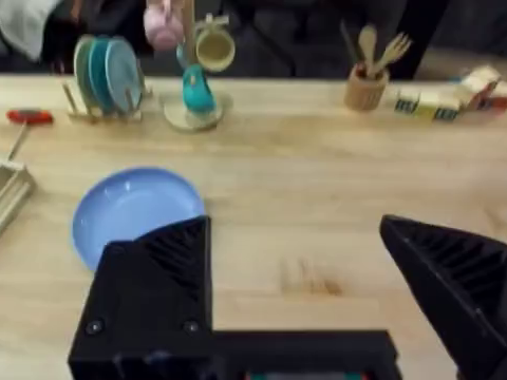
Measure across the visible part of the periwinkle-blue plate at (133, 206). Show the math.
True size ≈ 17.0 cm
Edge pixels: (72, 237), (186, 180)
Size in the image = √((186 - 72)² + (237 - 180)²) = 127 px
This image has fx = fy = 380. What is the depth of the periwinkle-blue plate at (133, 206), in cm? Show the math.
Depth = focal length · true size / size in the image = 380 · 17.0 / 127 = 50.9 cm
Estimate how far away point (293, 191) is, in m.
0.559
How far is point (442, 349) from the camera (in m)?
0.428
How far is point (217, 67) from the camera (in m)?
0.583
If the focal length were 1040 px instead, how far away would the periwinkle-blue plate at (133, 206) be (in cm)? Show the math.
Depth = focal length · true size / size in the image = 1040 · 17.0 / 127 = 139.2 cm
